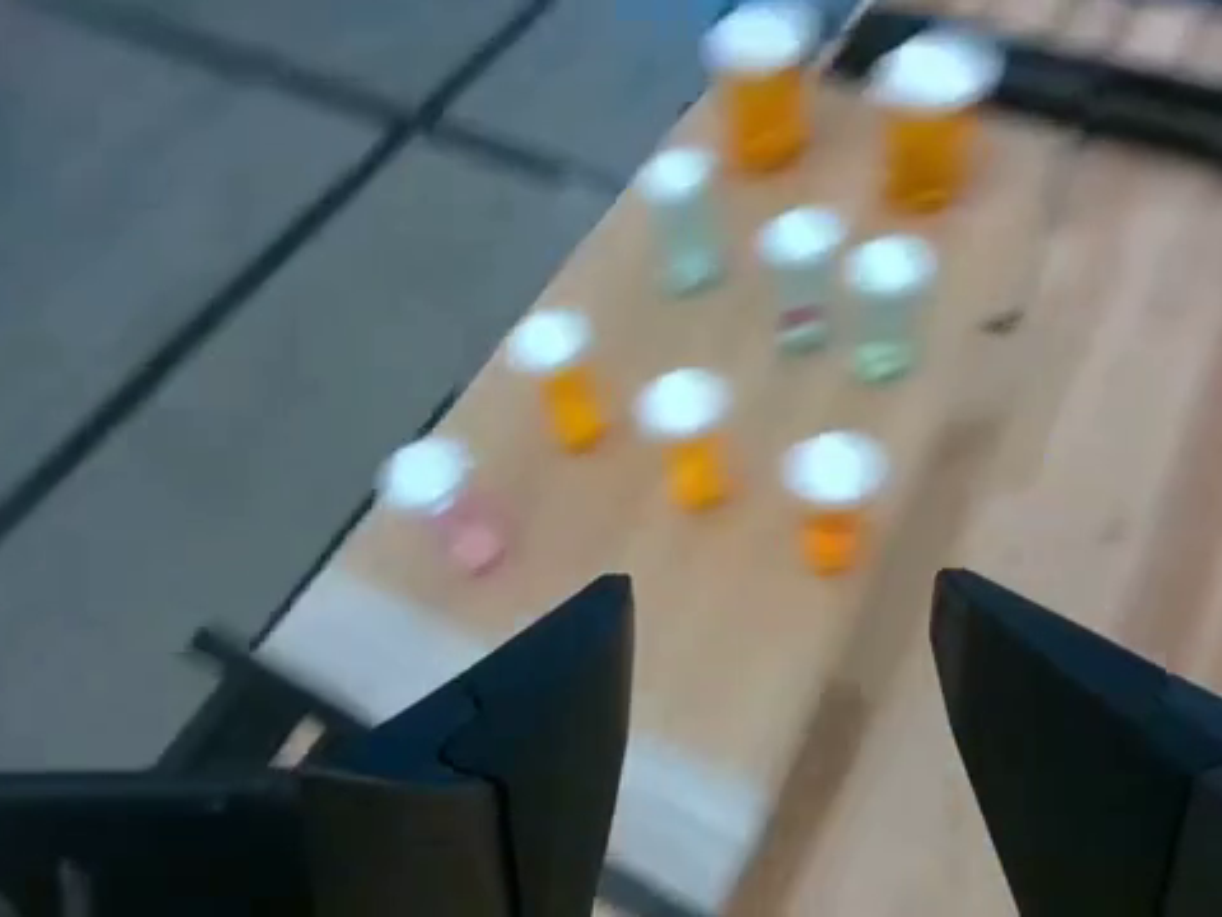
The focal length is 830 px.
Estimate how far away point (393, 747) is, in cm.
6.2
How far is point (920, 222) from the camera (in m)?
0.400
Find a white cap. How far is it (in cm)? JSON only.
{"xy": [683, 403], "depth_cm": 28.4}
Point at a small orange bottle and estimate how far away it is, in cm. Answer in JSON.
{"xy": [938, 75], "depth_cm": 35.4}
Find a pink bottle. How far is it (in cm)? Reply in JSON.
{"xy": [423, 487], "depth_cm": 28.0}
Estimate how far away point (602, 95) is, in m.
1.991
